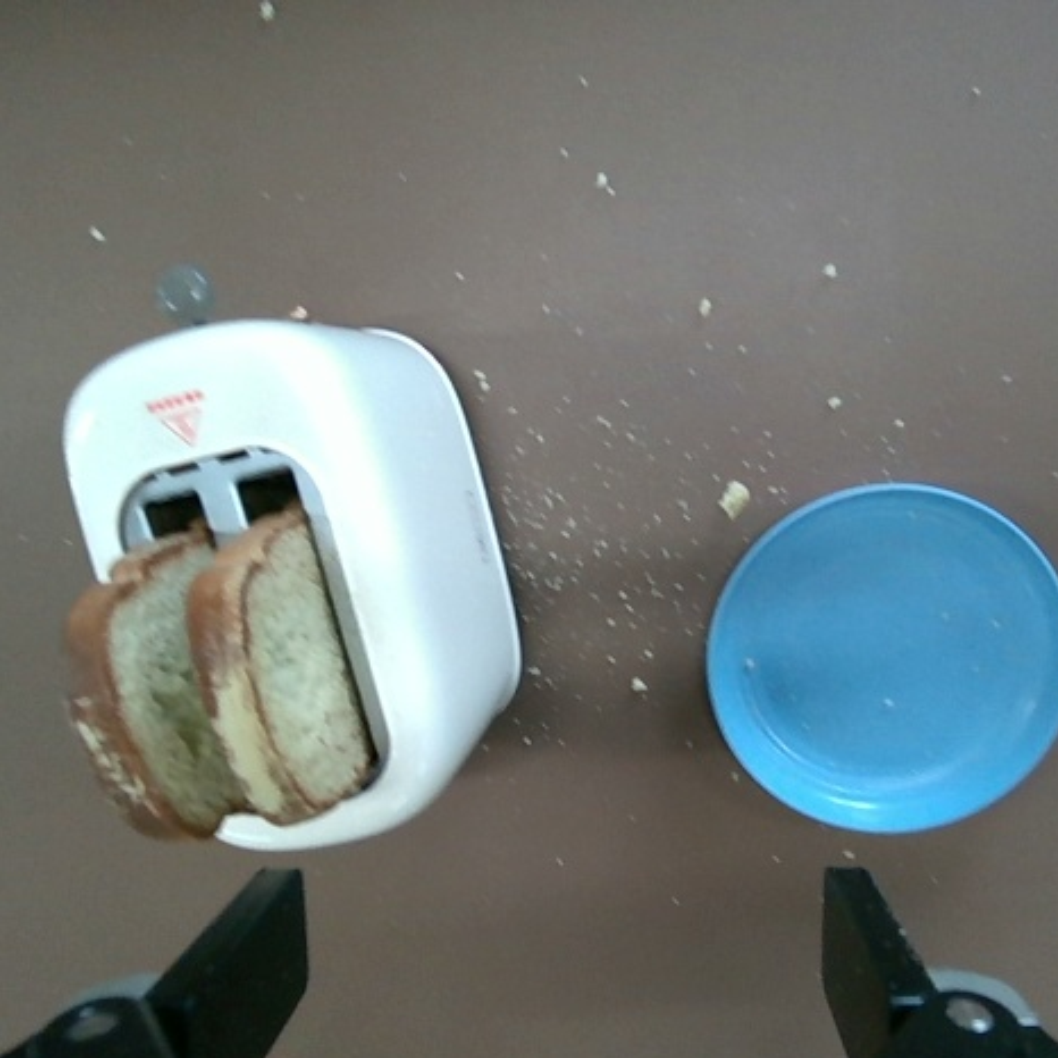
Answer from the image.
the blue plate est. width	20 cm
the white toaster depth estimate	34 cm
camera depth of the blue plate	50 cm
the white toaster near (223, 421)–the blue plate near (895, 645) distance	36 cm
